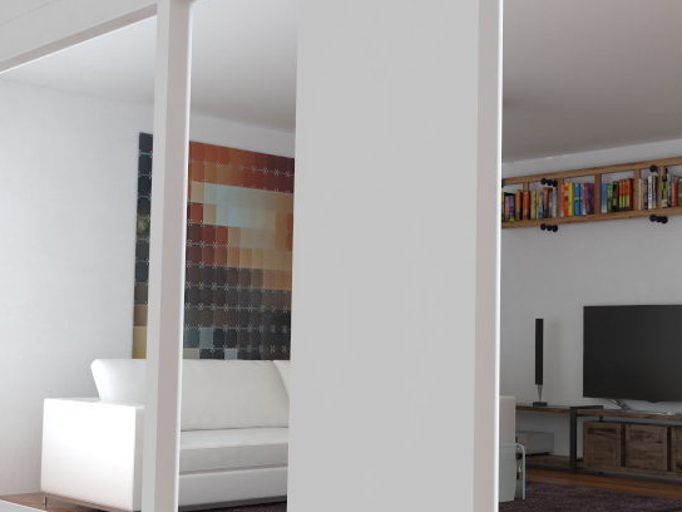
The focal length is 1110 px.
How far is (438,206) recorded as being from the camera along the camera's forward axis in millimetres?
3196

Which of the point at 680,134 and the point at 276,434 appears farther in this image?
the point at 680,134

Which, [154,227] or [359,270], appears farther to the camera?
[154,227]

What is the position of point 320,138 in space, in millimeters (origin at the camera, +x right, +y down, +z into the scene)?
(-67, -379, 3601)

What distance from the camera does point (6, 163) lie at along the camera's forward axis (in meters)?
6.81

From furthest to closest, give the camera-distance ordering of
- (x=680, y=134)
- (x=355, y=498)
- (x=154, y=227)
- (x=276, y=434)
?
(x=680, y=134)
(x=276, y=434)
(x=154, y=227)
(x=355, y=498)

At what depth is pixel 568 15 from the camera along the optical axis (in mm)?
5260

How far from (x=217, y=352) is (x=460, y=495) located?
4.87 metres

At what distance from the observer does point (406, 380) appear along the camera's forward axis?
3.24 meters

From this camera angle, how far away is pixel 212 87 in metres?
6.90

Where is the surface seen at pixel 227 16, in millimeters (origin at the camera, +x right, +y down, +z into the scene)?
(-549, -1157, 5413)

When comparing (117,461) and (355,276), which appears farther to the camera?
(117,461)

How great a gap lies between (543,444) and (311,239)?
5665mm

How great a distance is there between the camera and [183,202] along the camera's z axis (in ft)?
14.1

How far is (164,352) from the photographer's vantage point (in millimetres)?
4221

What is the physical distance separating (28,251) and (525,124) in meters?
3.48

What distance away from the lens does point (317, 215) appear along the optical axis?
11.8 ft

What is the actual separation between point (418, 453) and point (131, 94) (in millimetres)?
4558

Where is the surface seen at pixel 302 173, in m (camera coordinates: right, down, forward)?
(-0.13, -0.27, 3.65)

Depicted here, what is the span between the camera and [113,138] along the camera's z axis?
7.31 m

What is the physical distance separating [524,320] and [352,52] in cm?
597

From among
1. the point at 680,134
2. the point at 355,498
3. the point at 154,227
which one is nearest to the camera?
the point at 355,498

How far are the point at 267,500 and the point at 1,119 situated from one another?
2.80m
